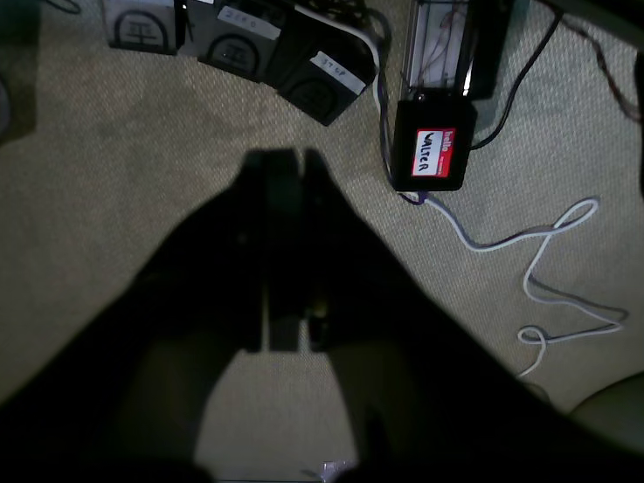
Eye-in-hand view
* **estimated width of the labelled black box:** 103 millimetres
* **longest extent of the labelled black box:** 145 millimetres
